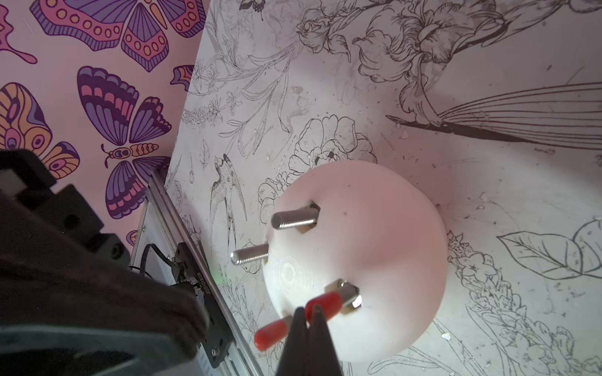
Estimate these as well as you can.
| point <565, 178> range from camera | 14.4 centimetres. |
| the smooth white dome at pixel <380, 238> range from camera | 11.9 centimetres. |
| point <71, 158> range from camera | 47.8 centimetres. |
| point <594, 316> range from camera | 13.8 centimetres. |
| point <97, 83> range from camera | 44.2 centimetres. |
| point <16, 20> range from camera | 35.0 centimetres. |
